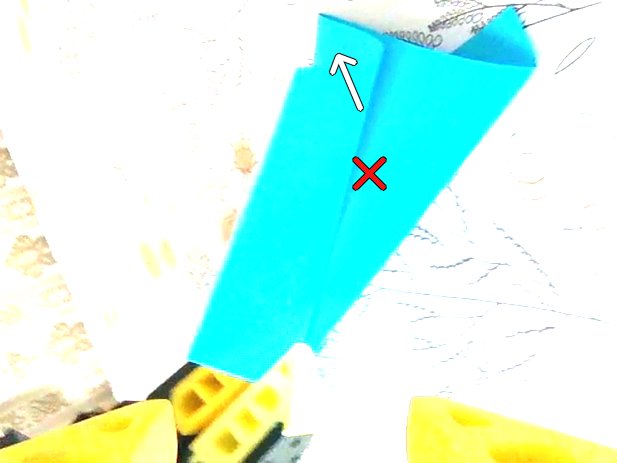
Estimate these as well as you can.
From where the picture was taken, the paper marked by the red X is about 16.4 cm away.
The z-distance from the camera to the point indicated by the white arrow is 16.3 cm.
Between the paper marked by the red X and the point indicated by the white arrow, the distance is 4.0 cm.
